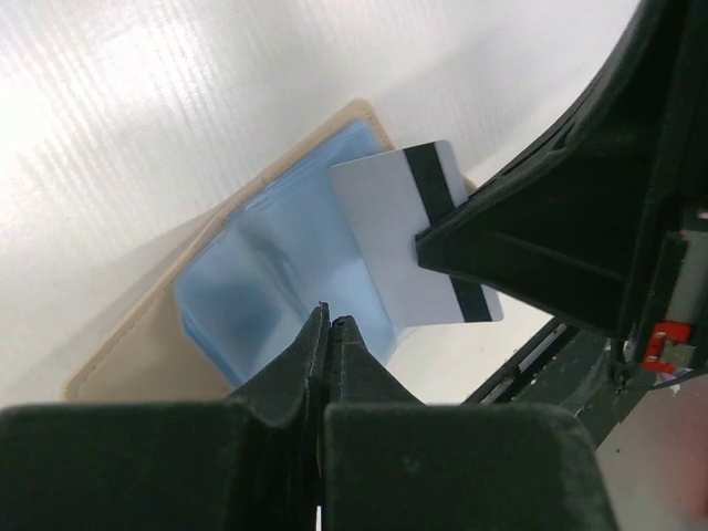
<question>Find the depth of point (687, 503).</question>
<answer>0.528 m.</answer>
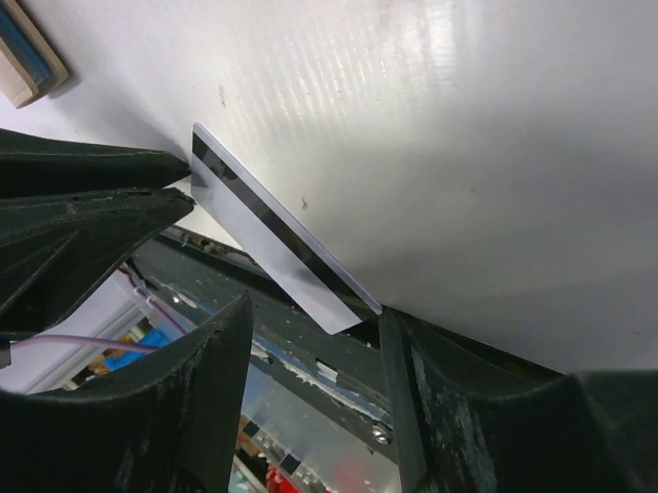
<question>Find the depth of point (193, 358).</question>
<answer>0.087 m.</answer>
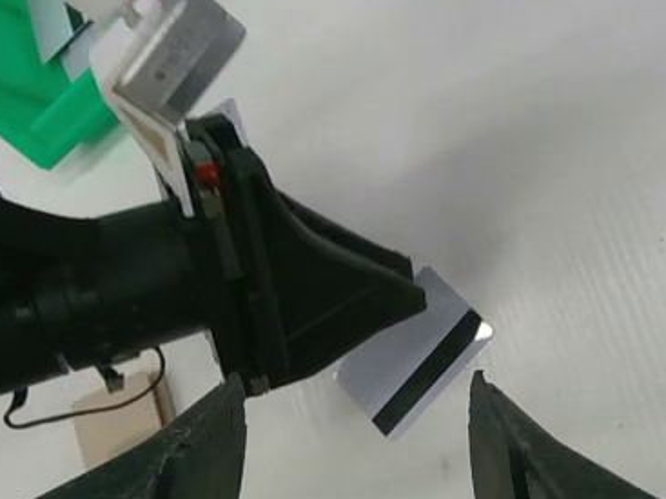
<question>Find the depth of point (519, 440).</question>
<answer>0.103 m.</answer>
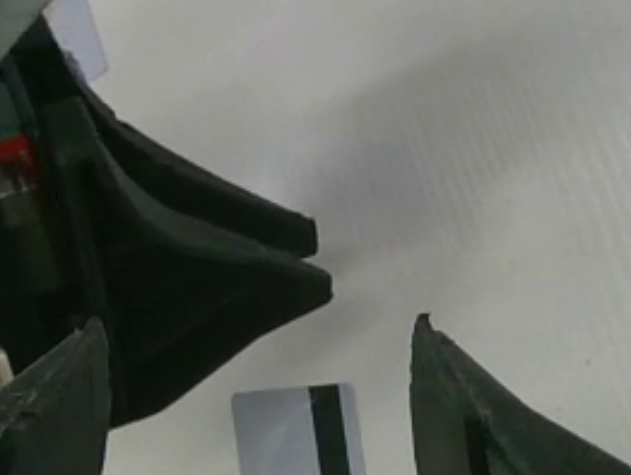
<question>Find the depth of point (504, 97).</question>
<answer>0.343 m.</answer>
